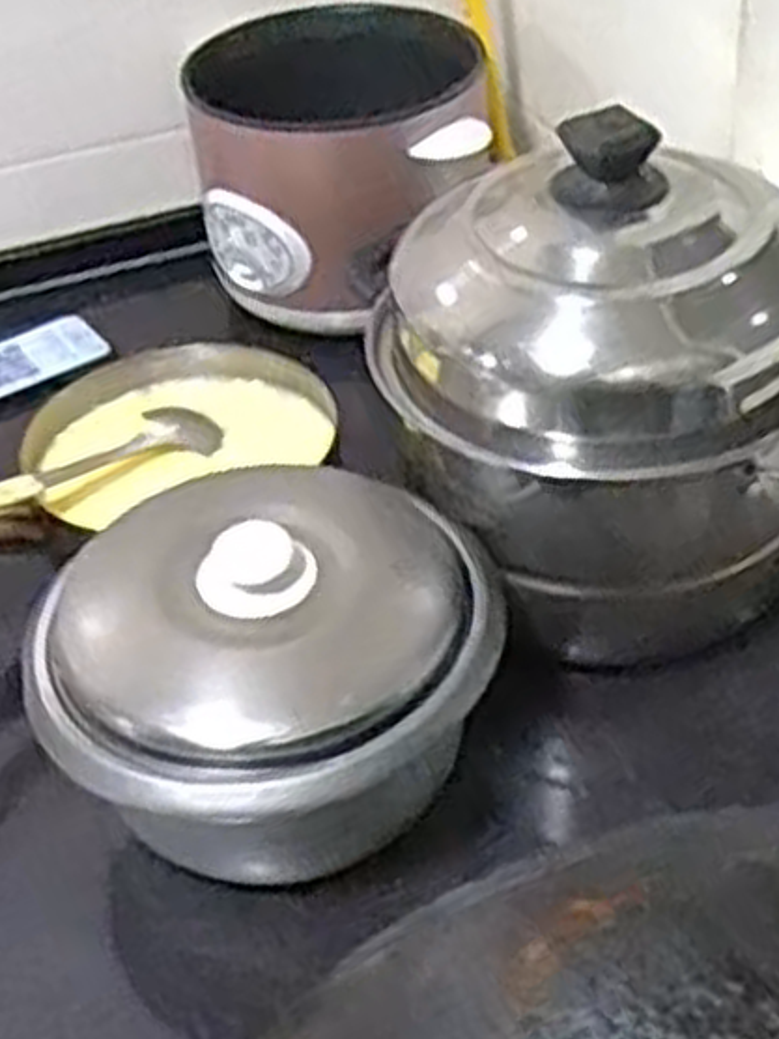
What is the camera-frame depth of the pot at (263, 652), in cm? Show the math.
Opposite edges: (22, 664), (501, 664)
Actual size across the line of sight ~ 24.4 cm
Size in the image = 501 - 22 = 479 px
Focal length ~ 1400 px
Depth = focal length * actual size / size in the image = 1400 * 24.4 / 479 = 71.3 cm
